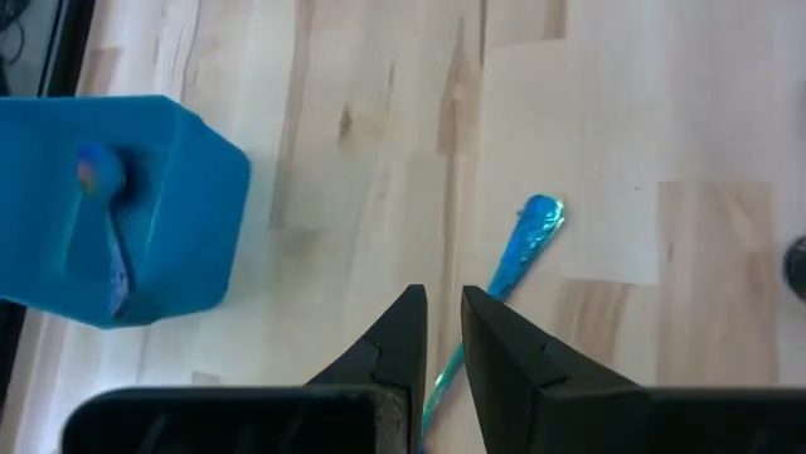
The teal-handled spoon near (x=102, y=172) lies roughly 30.0cm from the fingertips.
